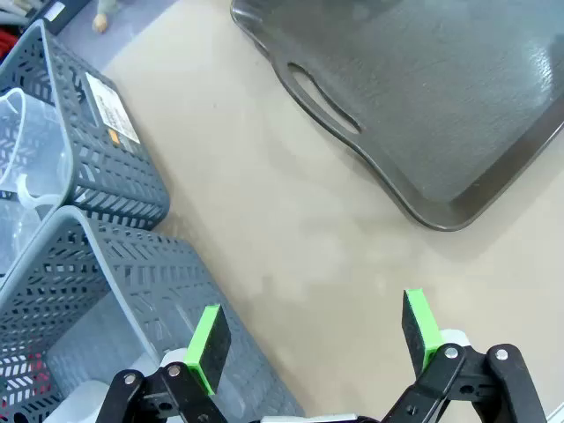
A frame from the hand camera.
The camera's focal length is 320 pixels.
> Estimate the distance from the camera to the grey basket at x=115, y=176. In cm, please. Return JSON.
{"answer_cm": 20.9}
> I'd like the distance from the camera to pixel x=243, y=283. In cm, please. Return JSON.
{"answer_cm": 26.1}
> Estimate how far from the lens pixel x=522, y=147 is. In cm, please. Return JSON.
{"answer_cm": 20.2}
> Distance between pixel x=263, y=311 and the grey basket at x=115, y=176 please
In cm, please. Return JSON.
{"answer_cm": 15.7}
